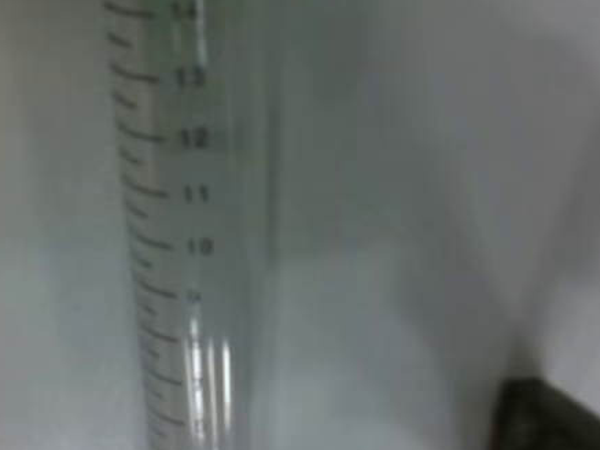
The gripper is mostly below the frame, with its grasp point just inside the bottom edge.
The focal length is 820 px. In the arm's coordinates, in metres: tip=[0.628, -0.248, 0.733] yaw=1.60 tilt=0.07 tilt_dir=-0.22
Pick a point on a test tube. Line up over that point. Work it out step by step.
Test tube: pixel (181, 283)
Where the gripper would land: (210, 443)
Gap right in the picture ≈ -0.004 m
Gap up in the picture ≈ 0.029 m
Picture right, in the arm's axes = (cos(yaw), sin(yaw)) = (cos(1.60), sin(1.60)) = (-0.029, 1.000)
Picture up, in the arm's axes = (-sin(yaw), cos(yaw)) = (-1.000, -0.029)
Move = gap right * picture right + gap up * picture up = -0.004 * (-0.029, 1.000) + 0.029 * (-1.000, -0.029) = (-0.029, -0.005) m
Goal = tip + move = (0.628, -0.248) + (-0.029, -0.005) = (0.599, -0.253) m
Distance to move = sqrt((-0.029)^2 + (-0.005)^2) = 0.029 m
Already lined up (within 0.02 m)? 0.029 >= 0.02, so no
